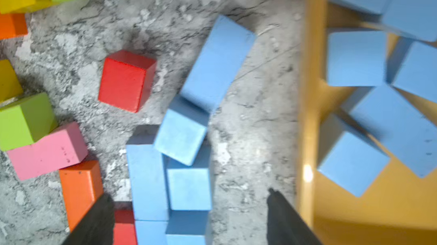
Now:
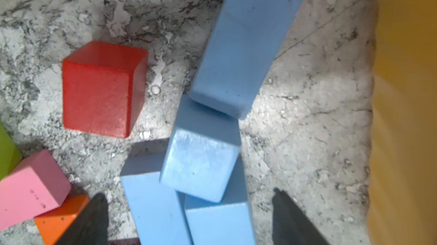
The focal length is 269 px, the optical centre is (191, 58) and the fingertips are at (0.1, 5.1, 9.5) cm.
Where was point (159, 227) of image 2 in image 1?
[147, 188]
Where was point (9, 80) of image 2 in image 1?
[61, 68]
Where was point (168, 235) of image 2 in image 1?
[152, 195]
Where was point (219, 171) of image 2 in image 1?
[192, 143]
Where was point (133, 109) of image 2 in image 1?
[142, 95]
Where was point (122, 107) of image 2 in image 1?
[136, 92]
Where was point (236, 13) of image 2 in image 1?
[214, 44]
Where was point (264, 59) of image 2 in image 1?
[229, 75]
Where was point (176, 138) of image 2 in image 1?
[167, 117]
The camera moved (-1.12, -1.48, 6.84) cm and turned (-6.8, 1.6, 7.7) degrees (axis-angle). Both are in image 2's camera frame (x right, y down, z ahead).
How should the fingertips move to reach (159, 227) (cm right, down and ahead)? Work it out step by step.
In image 1: (147, 188)
Lens distortion: small
Without the rotation = (147, 188) rotated by (6.8, -1.6, -7.7) degrees = (157, 156)
Parallax in y = 156 - 227 = -71 px
Pixels from centre = 156 - 58 = 98 px
Depth = (focal length * move down - pixels from centre * move ahead) / parallax = (269 * (-1.48) - 98 * 6.84) / (-71) = (-398.12 - 670.32) / (-71) = -1068.44 / (-71) = 15.0 cm
Right of the camera: about -1.8 cm
Down from the camera: about 8.8 cm
From the fingertips = (right, down, depth) - fingertips = (-1.8, 8.8, 15.0) - (0.1, 5.1, 9.5) = (-1.9, 3.7, 5.5) cm
Would the fingertips close on that exact spot? no
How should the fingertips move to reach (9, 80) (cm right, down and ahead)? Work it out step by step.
In image 1: (61, 68)
Lens distortion: small
Without the rotation = (61, 68) rotated by (6.8, -1.6, -7.7) degrees = (52, 54)
Parallax in x = 52 - 9 = 43 px
Pixels from centre = 52 - 191 = -139 px
Depth = (focal length * move right - pixels from centre * move ahead) / parallax = (269 * (-1.12) - (-139) * 6.84) / 43 = (-301.28 - (-950.76)) / 43 = 649.48 / 43 = 15.1 cm
Right of the camera = (x - centre x) * depth / focal length = (9 - 191) * 15.1 / 269 = -10.2 cm
Down from the camera = (y - centre y) * depth / focal length = (80 - 58) * 15.1 / 269 = 1.2 cm
From the fingertips = (right, down, depth) - fingertips = (-10.2, 1.2, 15.1) - (0.1, 5.1, 9.5) = (-10.3, -3.9, 5.6) cm
Would the fingertips close on that exact spot? no
